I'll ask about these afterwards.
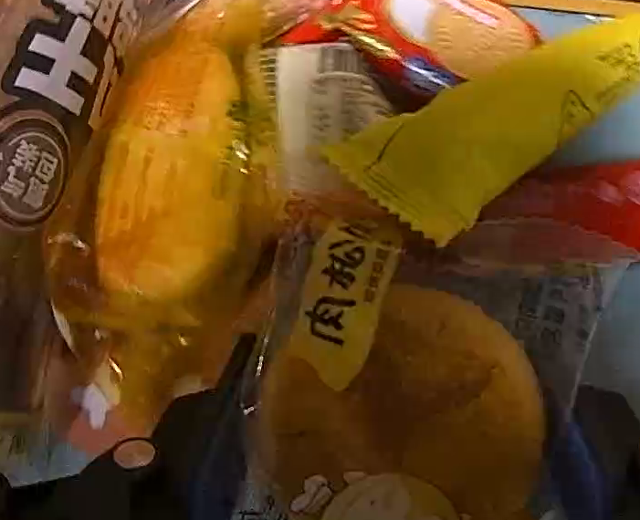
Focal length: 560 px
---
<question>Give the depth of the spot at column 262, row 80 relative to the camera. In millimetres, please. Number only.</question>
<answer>150</answer>
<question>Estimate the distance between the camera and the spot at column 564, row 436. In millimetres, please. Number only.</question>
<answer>80</answer>
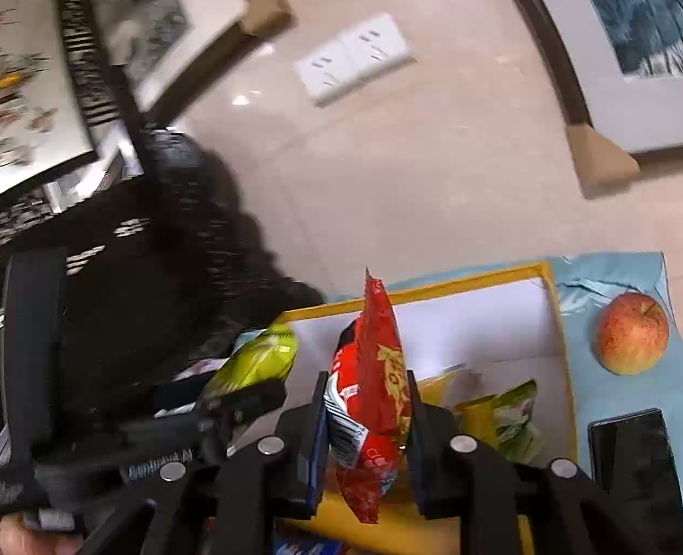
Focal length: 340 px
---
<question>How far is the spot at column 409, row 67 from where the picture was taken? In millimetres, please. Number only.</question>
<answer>408</answer>
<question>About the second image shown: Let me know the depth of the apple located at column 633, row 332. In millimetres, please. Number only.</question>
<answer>205</answer>
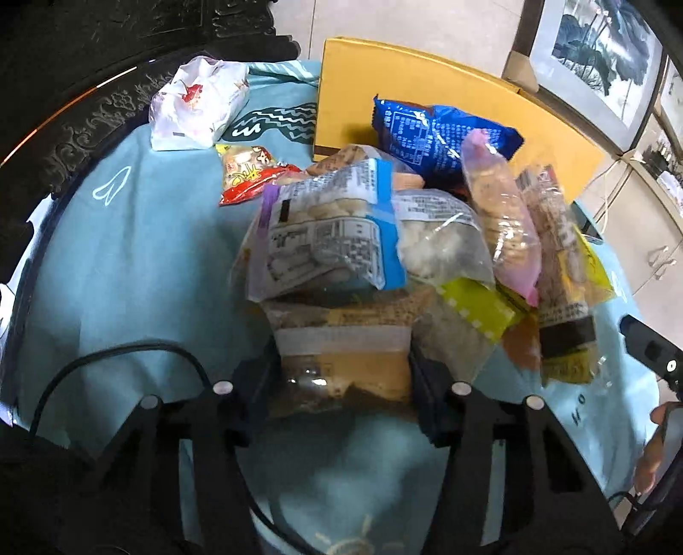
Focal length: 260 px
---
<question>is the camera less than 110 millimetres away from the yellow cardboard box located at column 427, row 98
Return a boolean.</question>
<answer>false</answer>
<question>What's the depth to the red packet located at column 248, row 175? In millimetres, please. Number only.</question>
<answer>189</answer>
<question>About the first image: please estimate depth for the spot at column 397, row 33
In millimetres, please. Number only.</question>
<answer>149</answer>
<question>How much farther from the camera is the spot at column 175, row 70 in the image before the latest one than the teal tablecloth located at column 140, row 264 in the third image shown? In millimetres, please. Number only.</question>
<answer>383</answer>
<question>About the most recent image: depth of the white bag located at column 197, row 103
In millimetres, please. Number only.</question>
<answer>223</answer>
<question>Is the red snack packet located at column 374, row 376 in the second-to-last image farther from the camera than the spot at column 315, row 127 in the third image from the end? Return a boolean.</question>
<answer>false</answer>
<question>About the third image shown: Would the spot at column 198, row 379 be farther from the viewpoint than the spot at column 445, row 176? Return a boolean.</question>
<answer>false</answer>
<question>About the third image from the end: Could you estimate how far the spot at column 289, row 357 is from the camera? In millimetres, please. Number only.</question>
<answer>92</answer>
